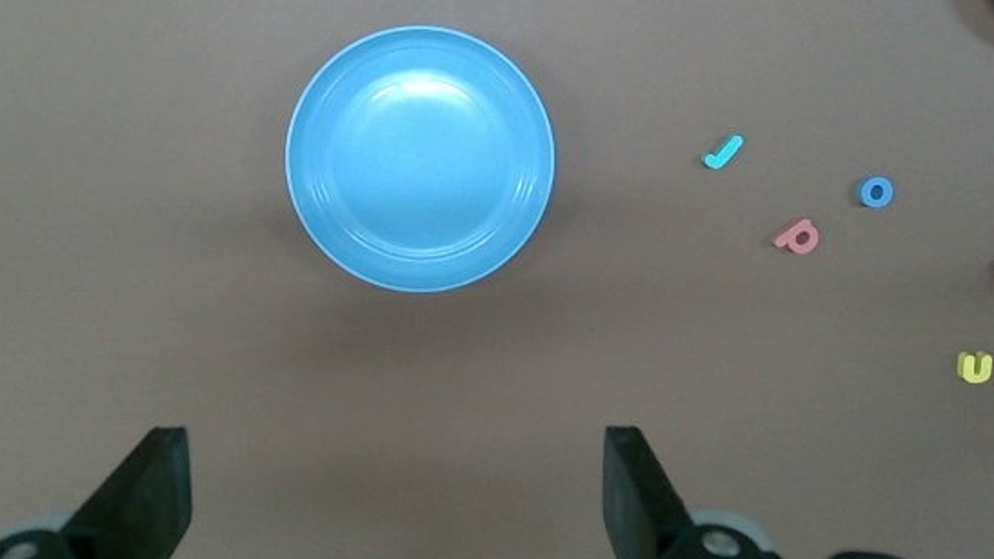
The gap from the gripper tips to the blue plate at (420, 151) is around 38.1 cm.
